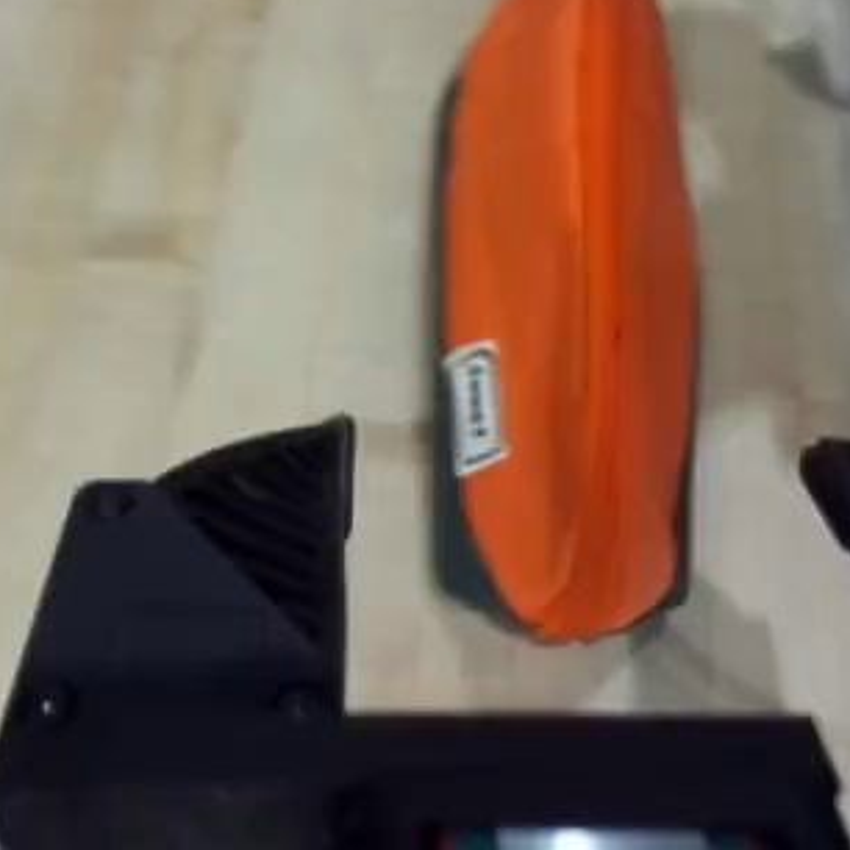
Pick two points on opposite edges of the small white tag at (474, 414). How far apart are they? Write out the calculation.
Actual size: about 3.6 cm
Endpoints: (469, 346), (480, 471)
Size in pixels = sqrt((480 - 469)^2 + (471 - 346)^2) = 125 px
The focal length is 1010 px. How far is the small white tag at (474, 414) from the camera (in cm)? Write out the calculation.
Distance = focal length * actual size / size in pixels = 1010 * 3.6 / 125 = 29.1 cm
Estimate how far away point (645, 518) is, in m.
0.268
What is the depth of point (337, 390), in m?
0.339
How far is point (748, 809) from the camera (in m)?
0.094
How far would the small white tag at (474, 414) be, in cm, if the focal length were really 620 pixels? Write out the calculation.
Distance = focal length * actual size / size in pixels = 620 * 3.6 / 125 = 17.9 cm
